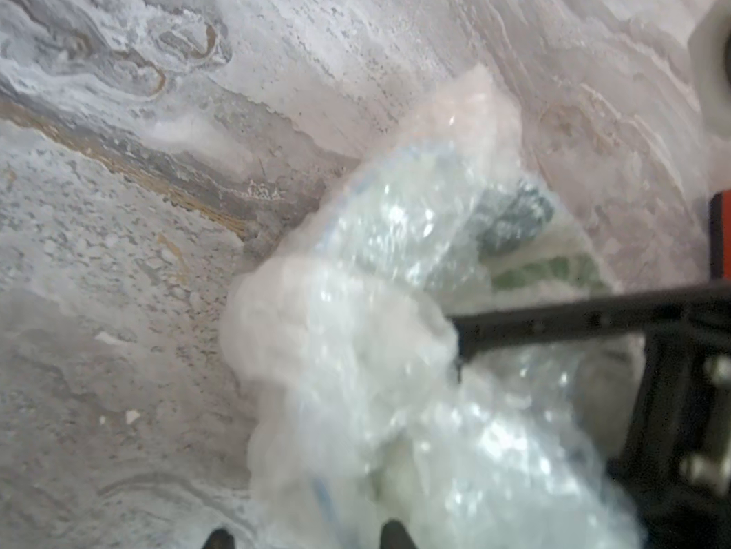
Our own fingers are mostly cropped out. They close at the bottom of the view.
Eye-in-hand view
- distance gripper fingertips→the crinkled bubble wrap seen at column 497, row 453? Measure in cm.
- roughly 4.4 cm
